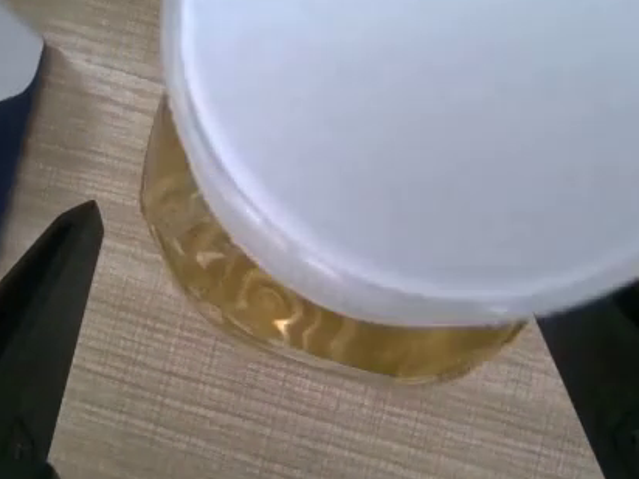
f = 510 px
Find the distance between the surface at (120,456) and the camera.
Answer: 193 mm.
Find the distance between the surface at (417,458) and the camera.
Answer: 204 mm.
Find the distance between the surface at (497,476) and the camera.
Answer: 206 mm.
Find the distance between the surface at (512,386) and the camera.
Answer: 209 mm.
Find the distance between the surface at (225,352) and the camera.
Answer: 200 mm.
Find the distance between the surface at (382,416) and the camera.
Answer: 204 mm.
